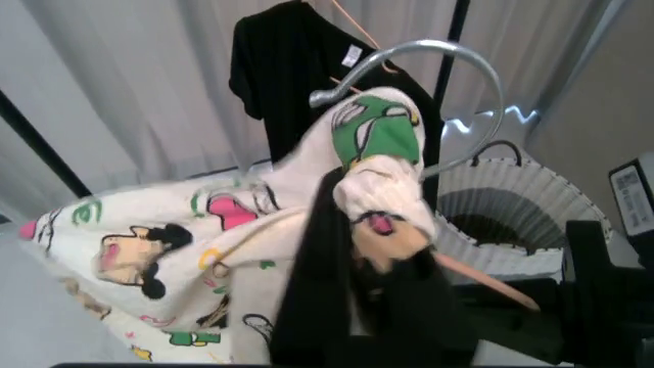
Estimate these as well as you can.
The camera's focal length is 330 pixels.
**Question:** what depth is the spot at pixel (135, 118) at
a) 8.4 feet
b) 5.9 feet
c) 4.1 feet
**Answer:** c

**Question:** what depth is the spot at pixel (38, 210) at
a) 1.1 feet
b) 0.6 feet
c) 2.2 feet
d) 4.3 feet
**Answer:** d

**Question:** what depth is the spot at pixel (488, 178) at
a) 3.6 feet
b) 6.8 feet
**Answer:** a

**Question:** what depth is the spot at pixel (507, 71) at
a) 3.3 feet
b) 5.1 feet
**Answer:** b

**Question:** what depth is the spot at pixel (97, 162) at
a) 2.2 feet
b) 4.4 feet
c) 1.1 feet
d) 0.6 feet
**Answer:** b

**Question:** what depth is the spot at pixel (223, 92) at
a) 2.1 feet
b) 4.2 feet
c) 8.6 feet
d) 17.4 feet
**Answer:** b

**Question:** Please tell me the depth of the spot at pixel (264, 149) as seen from the camera.
a) 5.2 feet
b) 2.5 feet
c) 3.6 feet
**Answer:** a

**Question:** How far is the spot at pixel (223, 92) away from the spot at pixel (264, 149)?
a) 0.6 feet
b) 1.2 feet
c) 2.5 feet
**Answer:** b

